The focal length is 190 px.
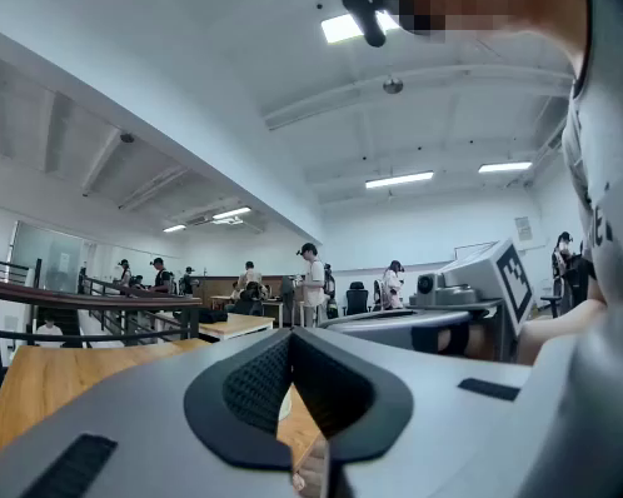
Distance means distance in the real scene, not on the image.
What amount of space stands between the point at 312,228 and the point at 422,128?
8.802ft

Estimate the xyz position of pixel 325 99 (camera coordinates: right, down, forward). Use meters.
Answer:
(0.235, -1.954, 2.073)

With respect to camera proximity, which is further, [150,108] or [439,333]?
[150,108]

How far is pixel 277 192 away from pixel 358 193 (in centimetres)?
240.9

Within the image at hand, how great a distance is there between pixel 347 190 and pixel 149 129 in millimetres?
3941

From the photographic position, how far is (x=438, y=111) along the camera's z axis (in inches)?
85.51

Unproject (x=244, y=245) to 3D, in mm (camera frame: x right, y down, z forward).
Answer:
(-1951, -82, 5288)

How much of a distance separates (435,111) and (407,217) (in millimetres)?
2340

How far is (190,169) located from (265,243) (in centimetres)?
272.8

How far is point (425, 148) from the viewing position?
2976 millimetres

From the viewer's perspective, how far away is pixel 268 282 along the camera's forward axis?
4864 mm

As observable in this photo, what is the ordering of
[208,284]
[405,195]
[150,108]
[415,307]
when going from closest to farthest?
[415,307] → [150,108] → [405,195] → [208,284]

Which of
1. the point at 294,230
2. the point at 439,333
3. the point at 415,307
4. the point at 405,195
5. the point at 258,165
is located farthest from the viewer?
the point at 405,195

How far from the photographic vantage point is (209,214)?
15.552 ft

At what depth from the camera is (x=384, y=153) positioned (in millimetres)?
3158

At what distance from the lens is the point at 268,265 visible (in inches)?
195.43

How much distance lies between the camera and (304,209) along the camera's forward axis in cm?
347.1

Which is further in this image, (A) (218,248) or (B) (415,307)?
(A) (218,248)

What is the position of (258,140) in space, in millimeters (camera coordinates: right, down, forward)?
(-654, -1381, 2118)

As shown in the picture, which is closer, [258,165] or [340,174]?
[258,165]

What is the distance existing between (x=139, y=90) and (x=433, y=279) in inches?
68.40

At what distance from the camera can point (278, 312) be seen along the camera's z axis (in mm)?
4309

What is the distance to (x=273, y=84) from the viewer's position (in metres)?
1.842
